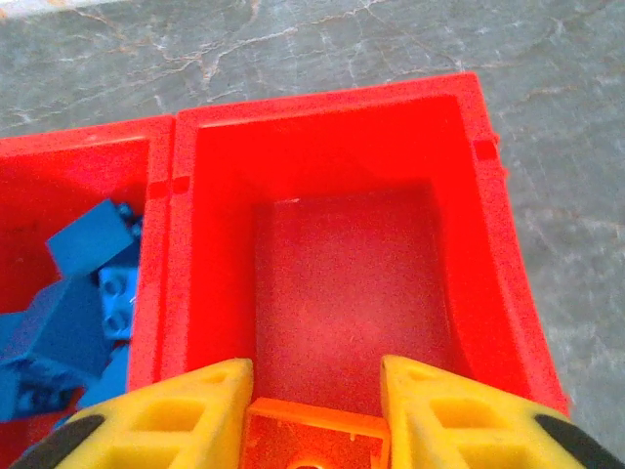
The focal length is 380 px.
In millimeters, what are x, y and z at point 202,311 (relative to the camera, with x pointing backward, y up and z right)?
(-136, -28, -41)

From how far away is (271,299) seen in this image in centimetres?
20.2

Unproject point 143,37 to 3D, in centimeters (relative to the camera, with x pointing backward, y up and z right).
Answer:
(-28.4, 14.5, -13.0)

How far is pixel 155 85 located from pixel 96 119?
47 mm

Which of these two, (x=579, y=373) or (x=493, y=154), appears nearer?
(x=493, y=154)

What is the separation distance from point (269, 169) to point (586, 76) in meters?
0.198

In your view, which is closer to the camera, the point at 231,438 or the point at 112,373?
the point at 231,438

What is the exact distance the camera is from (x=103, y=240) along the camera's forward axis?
19.0 cm

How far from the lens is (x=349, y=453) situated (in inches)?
3.31

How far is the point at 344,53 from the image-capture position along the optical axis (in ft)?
0.833

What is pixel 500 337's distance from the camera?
123 millimetres

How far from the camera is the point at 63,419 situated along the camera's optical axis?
194mm

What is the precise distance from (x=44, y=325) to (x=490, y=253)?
0.575 ft

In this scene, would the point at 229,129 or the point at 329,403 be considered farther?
the point at 329,403

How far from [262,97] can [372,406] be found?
0.195 metres

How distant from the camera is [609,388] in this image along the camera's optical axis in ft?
0.564

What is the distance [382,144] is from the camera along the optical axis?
16.4 cm
